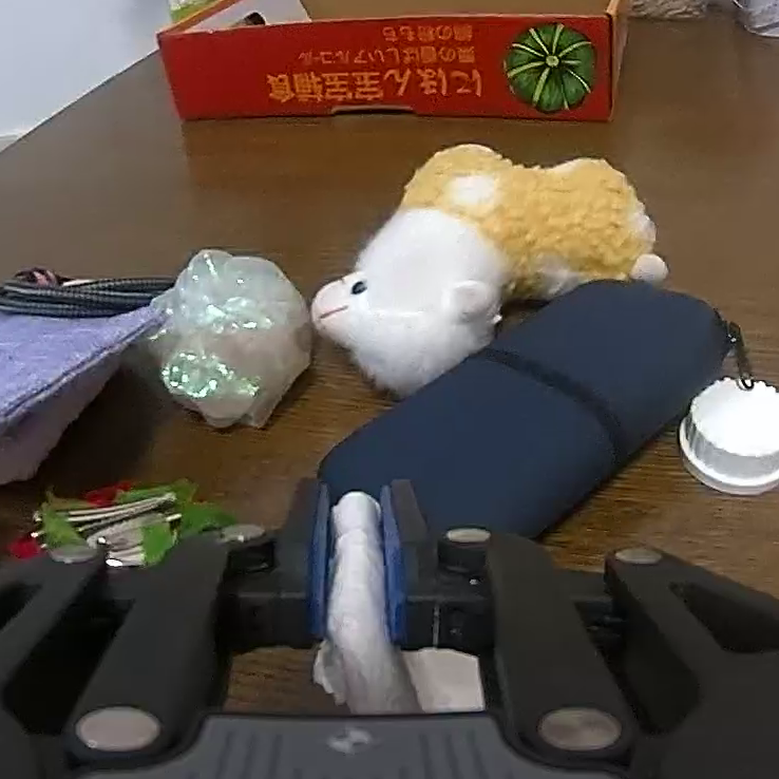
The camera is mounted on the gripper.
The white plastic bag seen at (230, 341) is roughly 5.6 centimetres across.
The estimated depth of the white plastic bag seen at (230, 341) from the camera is 26.9 centimetres.
